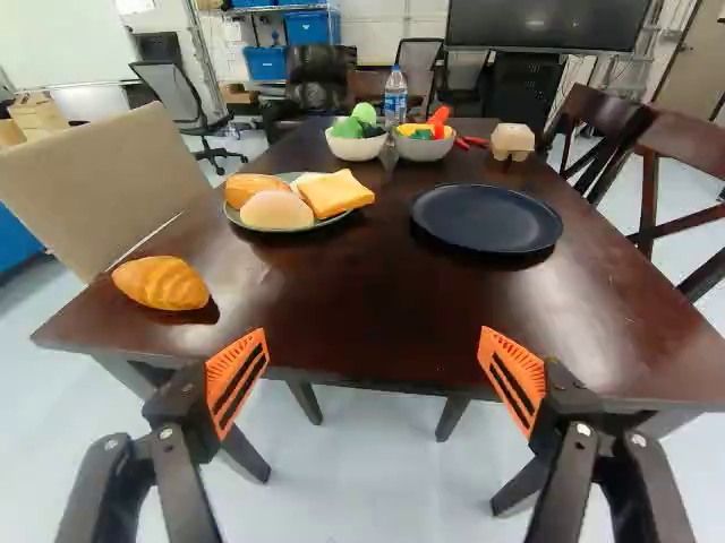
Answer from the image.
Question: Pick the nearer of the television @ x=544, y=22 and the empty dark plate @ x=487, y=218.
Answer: The empty dark plate is in front.

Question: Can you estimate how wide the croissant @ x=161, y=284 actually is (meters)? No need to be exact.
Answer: That'd be about 0.07 meters.

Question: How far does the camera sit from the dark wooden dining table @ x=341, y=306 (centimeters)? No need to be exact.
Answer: Around 33 centimeters.

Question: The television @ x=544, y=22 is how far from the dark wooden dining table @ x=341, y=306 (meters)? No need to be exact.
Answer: Straight line: 3.59 meters.

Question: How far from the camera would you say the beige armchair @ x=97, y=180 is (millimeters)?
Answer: Estimated at 575 millimeters.

